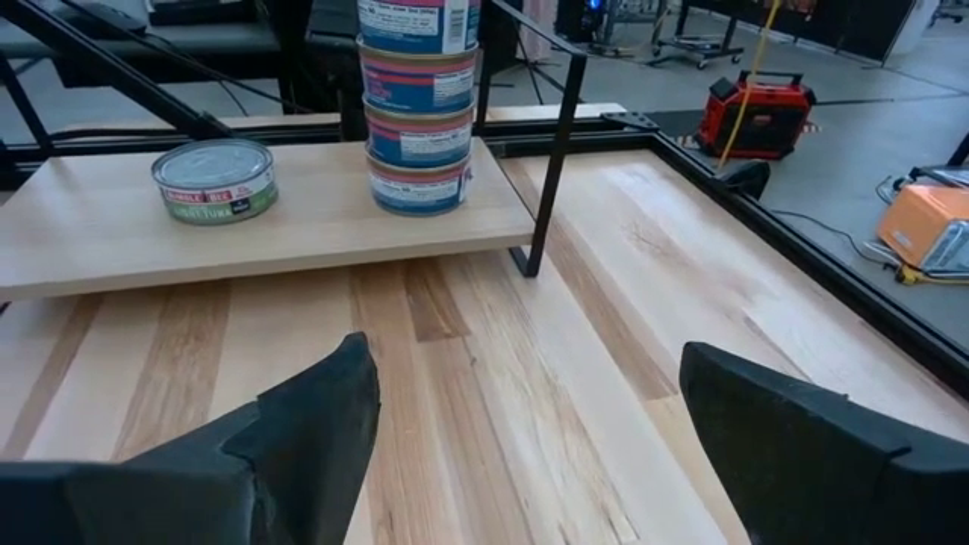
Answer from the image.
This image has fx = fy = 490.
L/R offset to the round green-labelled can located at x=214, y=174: Left: 22 centimeters
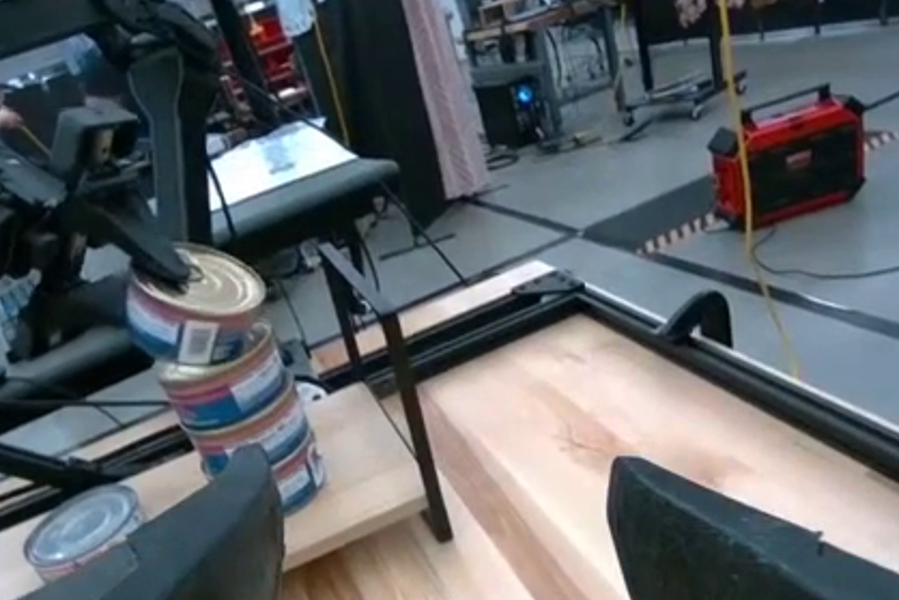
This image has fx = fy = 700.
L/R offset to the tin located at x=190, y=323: Left: 13 centimeters
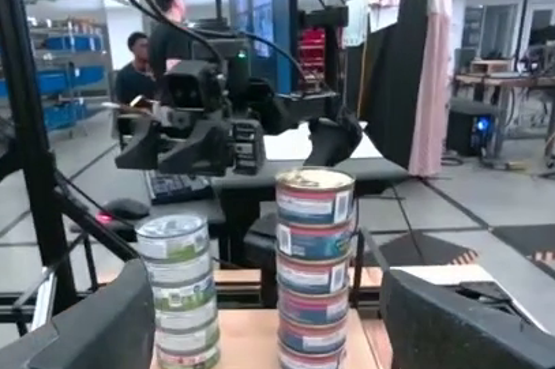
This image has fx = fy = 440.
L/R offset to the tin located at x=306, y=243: Right: 7 centimeters
